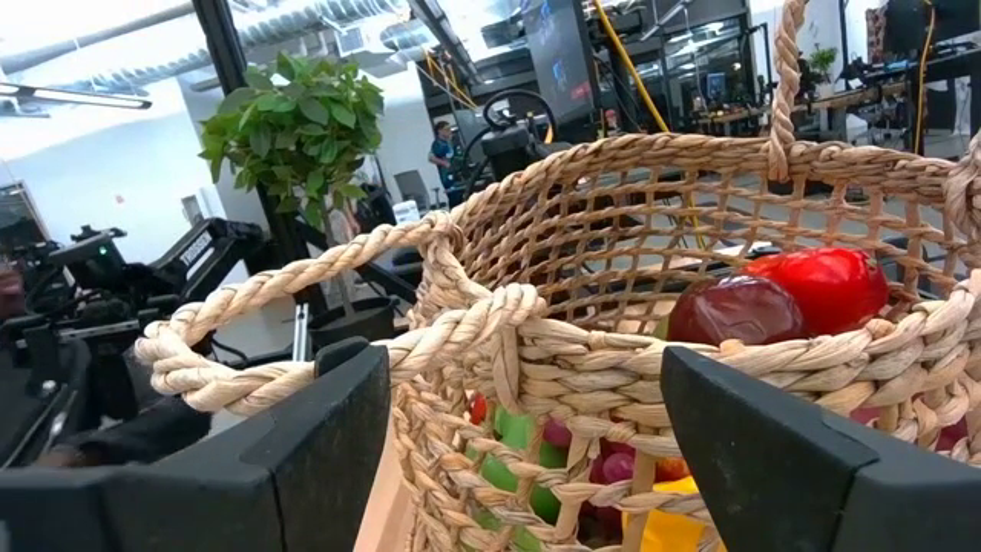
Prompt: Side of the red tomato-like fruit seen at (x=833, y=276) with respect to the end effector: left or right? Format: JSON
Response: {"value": "right"}

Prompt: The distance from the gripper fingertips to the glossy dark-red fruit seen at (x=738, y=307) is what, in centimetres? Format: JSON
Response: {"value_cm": 19}

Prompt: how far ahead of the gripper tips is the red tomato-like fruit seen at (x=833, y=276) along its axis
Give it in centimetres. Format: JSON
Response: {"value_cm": 17}

